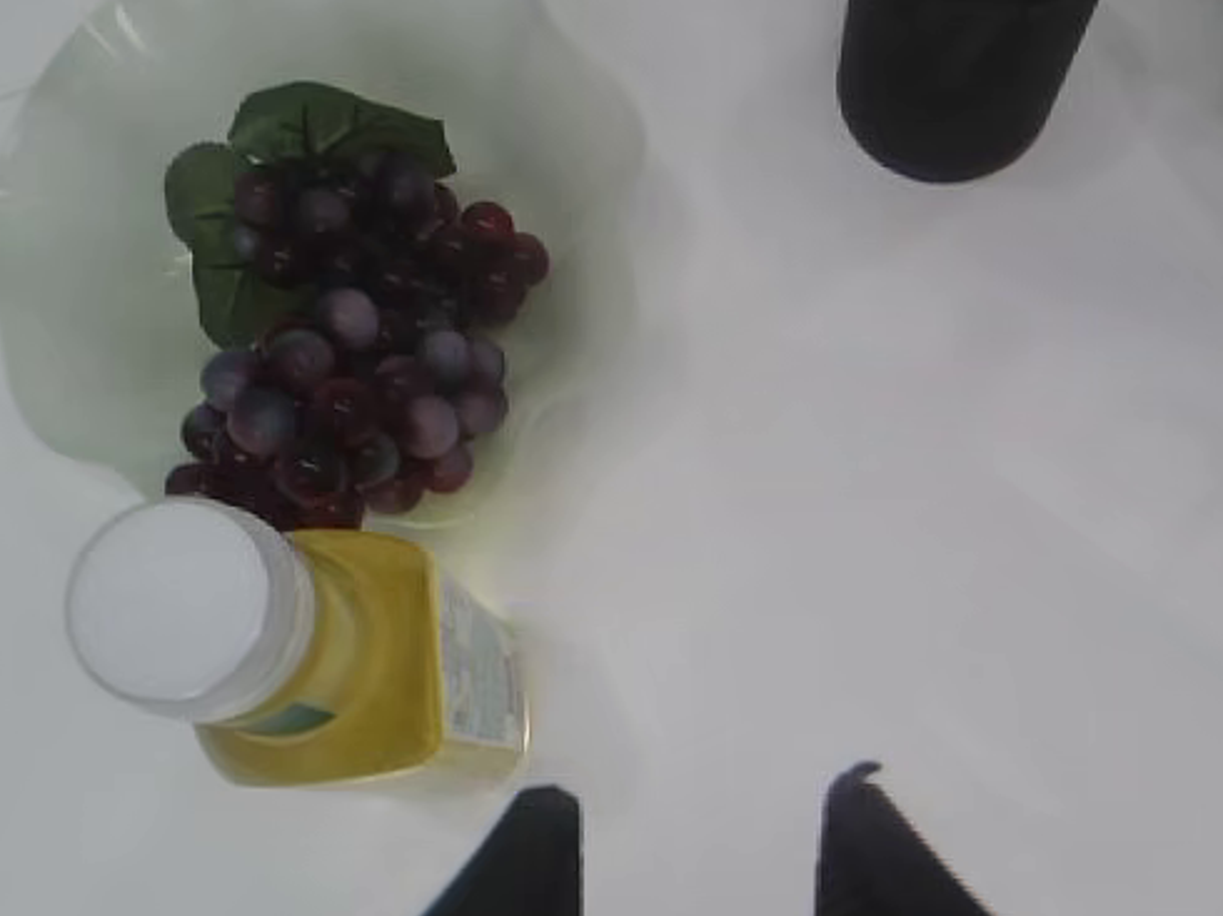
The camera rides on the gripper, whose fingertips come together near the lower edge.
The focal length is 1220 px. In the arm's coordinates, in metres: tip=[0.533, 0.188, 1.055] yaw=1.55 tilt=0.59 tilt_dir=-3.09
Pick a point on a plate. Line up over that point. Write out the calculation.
Plate: at (51, 268)
Spot straight below the gripper: (723, 838)
Offset right in the image ~ -0.224 m
Offset up in the image ~ 0.184 m
Image right, in the arm's axes = (cos(yaw), sin(yaw)) = (cos(1.55), sin(1.55)) = (0.021, 1.000)
Image up, in the arm's axes = (-sin(yaw), cos(yaw)) = (-1.000, 0.021)
Move = offset right * image right + offset up * image up = -0.224 * (0.021, 1.000) + 0.184 * (-1.000, 0.021) = (-0.189, -0.220) m
Target = tip + move = (0.533, 0.188) + (-0.189, -0.220) = (0.344, -0.032) m
Distance to move = sqrt((-0.189)**2 + (-0.220)**2) = 0.290 m
Lined up before moving (within 0.02 m)? 0.290 >= 0.02, so no
